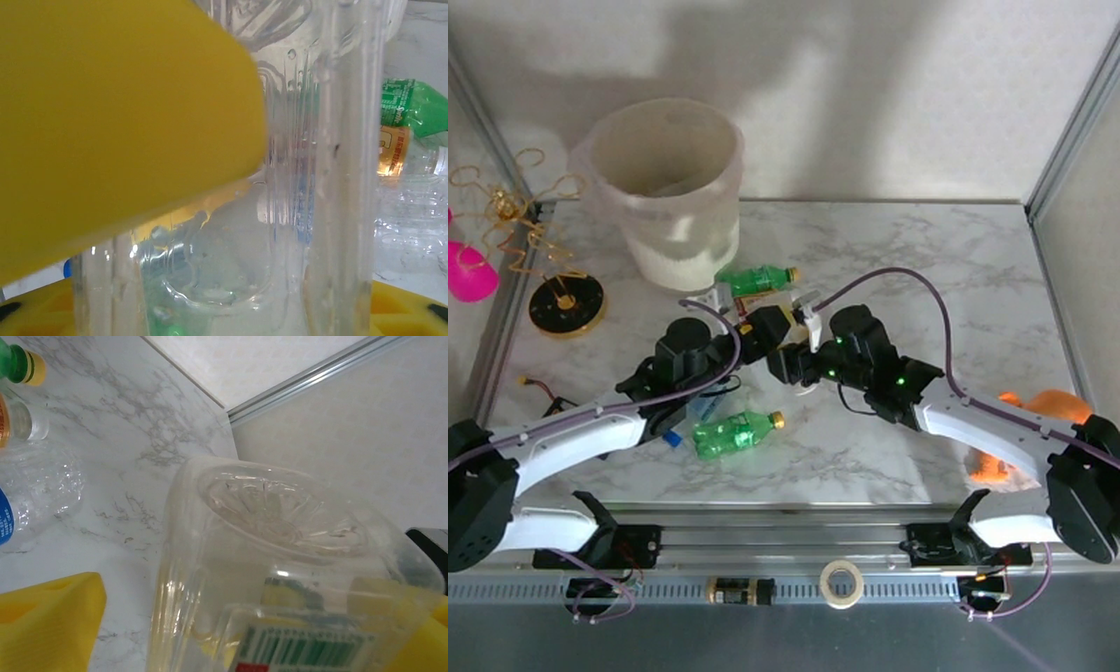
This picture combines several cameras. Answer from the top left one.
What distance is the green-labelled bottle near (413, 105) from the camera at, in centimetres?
25.5 centimetres
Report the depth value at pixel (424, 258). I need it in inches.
9.1 inches
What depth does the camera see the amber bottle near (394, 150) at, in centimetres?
23.4 centimetres
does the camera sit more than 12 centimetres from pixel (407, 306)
no
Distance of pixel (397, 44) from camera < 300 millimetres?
no
